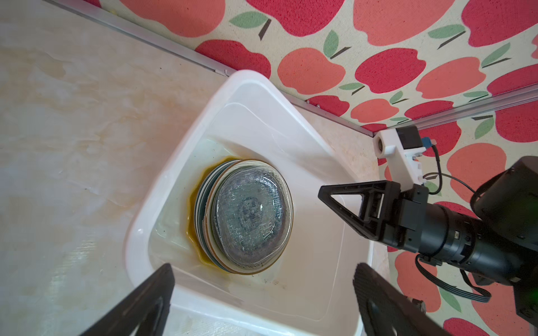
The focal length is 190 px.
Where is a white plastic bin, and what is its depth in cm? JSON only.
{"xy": [296, 299], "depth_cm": 34.7}
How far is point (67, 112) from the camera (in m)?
0.253
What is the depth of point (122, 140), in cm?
28.3
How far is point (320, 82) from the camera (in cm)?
51.0
